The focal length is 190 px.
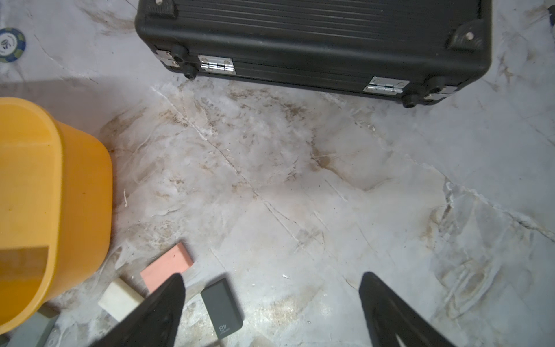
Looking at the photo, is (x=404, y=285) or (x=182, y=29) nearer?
(x=182, y=29)

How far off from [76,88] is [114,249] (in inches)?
6.89

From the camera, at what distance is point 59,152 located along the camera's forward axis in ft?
0.480

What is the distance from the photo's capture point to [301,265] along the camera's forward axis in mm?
199

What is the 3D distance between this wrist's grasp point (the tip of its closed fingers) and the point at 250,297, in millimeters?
124

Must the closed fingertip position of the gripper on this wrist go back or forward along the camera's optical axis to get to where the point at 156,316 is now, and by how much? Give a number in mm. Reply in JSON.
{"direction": "back", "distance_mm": 22}

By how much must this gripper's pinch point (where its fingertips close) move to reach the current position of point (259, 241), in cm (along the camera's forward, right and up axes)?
(10.7, -1.5, -1.5)

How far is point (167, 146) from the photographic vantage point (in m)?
0.214

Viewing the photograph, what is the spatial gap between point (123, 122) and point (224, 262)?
182 millimetres

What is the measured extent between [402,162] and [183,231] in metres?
0.242

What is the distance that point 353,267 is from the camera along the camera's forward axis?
0.649 ft

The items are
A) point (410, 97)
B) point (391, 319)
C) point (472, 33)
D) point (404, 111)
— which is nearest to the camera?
point (391, 319)

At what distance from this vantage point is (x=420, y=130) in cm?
21.0

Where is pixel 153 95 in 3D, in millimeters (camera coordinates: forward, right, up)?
(220, -135, 81)

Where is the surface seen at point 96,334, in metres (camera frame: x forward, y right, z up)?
(0.196, -0.178, -0.152)

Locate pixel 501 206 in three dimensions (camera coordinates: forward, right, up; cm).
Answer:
(20.1, 23.5, -3.2)

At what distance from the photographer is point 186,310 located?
197 mm

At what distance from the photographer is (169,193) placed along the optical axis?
0.209 m

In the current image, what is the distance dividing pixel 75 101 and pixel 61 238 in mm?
160

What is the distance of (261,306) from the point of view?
0.196 metres

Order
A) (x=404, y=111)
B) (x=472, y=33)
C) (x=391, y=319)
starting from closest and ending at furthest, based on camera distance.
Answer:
(x=391, y=319), (x=472, y=33), (x=404, y=111)

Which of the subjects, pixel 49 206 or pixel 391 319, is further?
pixel 49 206

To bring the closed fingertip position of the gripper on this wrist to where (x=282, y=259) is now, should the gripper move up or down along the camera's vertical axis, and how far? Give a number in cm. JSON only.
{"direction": "down", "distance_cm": 3.3}

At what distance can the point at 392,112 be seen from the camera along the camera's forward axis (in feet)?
0.698

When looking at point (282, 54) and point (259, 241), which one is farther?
point (259, 241)

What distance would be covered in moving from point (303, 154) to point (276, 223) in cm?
7.4

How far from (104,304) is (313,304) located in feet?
0.668
